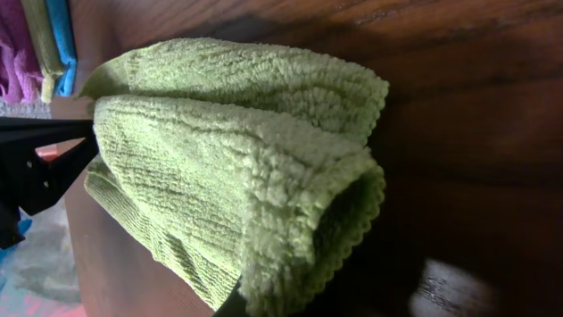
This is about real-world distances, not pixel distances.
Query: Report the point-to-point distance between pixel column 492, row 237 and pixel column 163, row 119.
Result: 4.4 inches
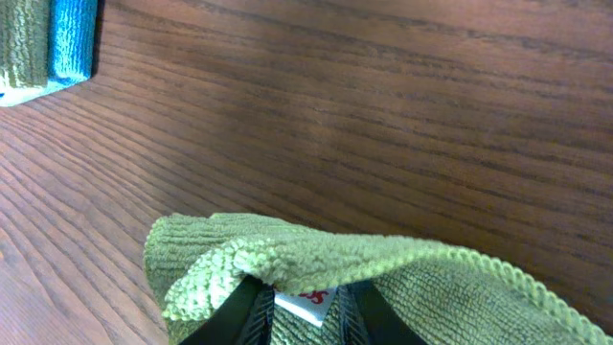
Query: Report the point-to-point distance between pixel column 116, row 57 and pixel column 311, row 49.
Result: 5.1 inches
